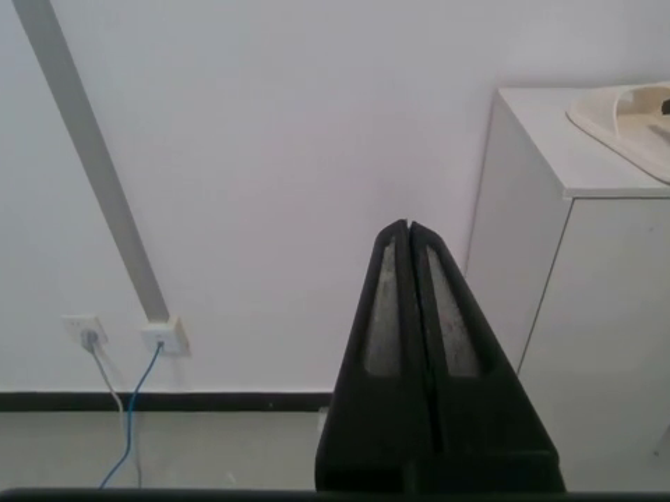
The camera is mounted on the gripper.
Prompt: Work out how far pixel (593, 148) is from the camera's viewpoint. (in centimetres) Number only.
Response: 49.1

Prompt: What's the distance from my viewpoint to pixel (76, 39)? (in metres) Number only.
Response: 0.673

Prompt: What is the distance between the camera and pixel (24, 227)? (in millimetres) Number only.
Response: 882

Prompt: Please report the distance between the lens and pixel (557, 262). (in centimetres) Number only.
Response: 47.2

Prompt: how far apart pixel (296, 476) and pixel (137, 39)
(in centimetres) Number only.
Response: 95.6

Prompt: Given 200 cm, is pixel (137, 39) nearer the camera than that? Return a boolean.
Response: True

